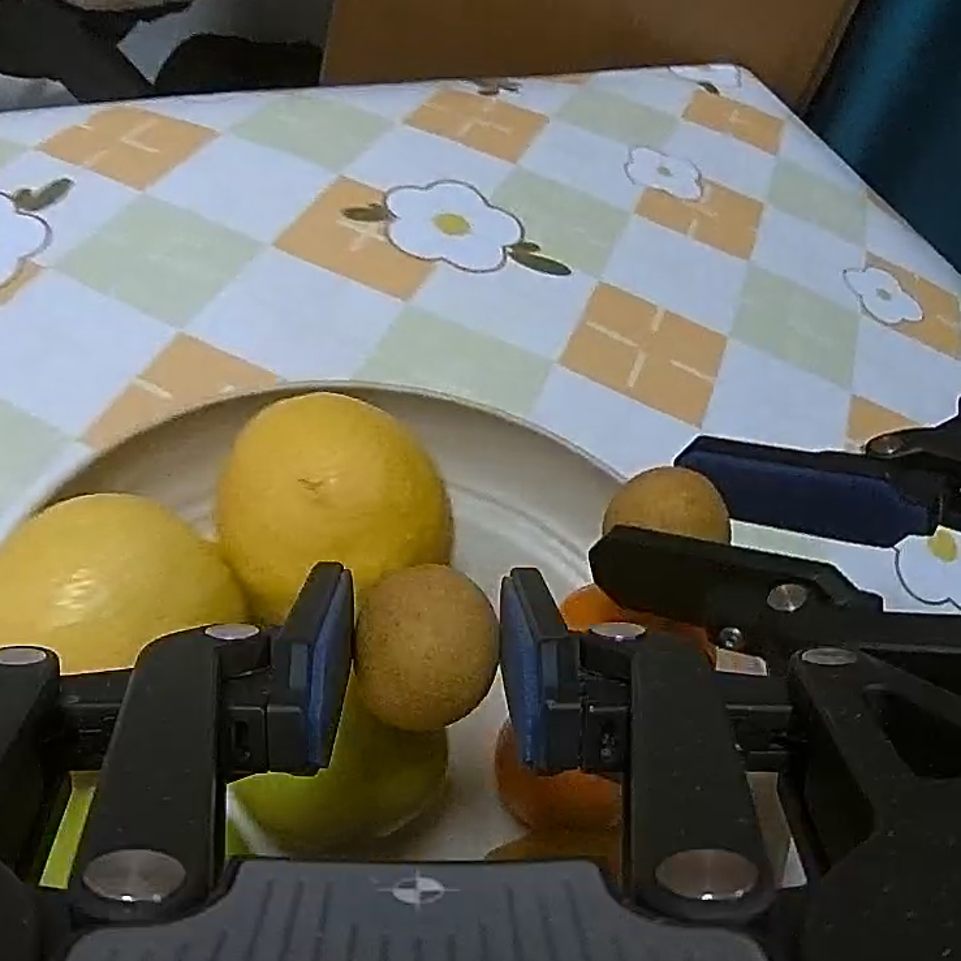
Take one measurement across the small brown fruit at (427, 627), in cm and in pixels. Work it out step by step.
Actual size ≈ 2.8 cm
Edges: (427, 564), (427, 733)
Apparent size = 733 − 564 = 169 px
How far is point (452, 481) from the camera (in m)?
0.271
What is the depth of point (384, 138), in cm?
41.4
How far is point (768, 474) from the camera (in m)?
0.196
